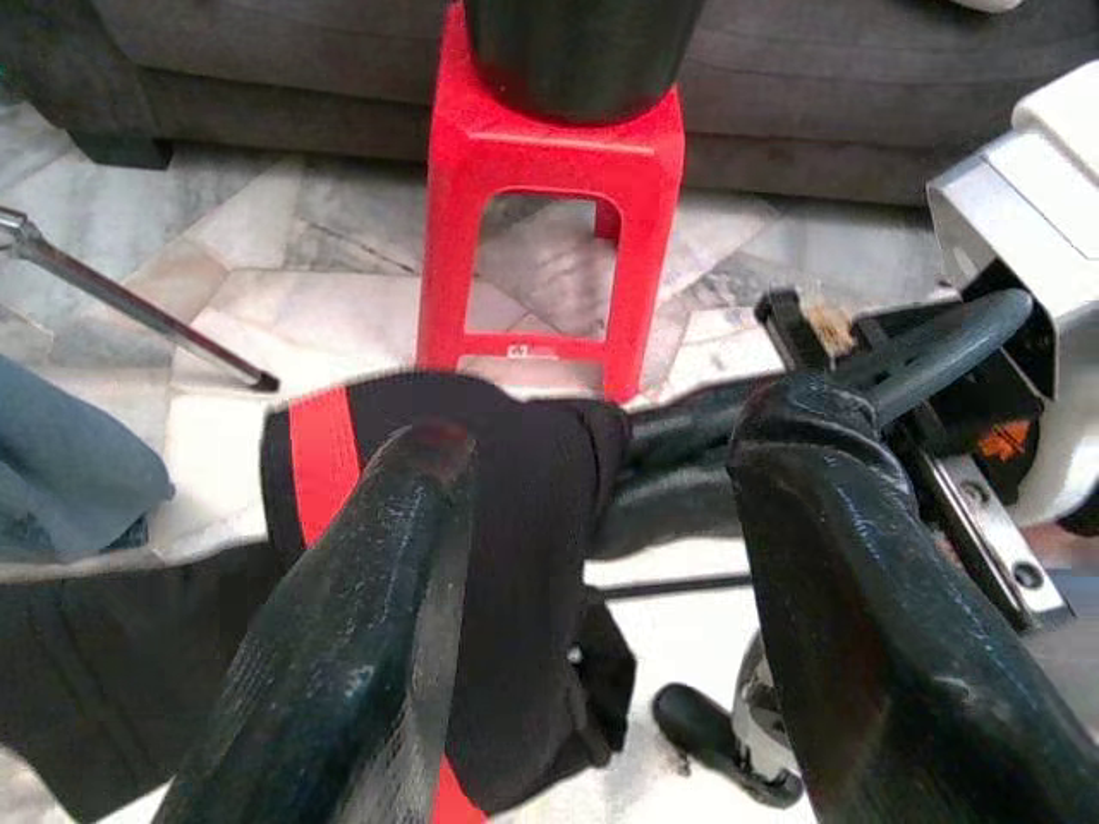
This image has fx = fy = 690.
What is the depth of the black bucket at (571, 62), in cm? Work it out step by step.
True size: about 20.1 cm
Opposite edges: (478, 62), (680, 62)
Apparent size = 680 - 478 = 202 px
Depth = focal length * true size / apparent size = 690 * 20.1 / 202 = 68.7 cm
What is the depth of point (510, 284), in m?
1.068
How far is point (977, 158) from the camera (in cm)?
12.8
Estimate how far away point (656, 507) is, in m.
0.166
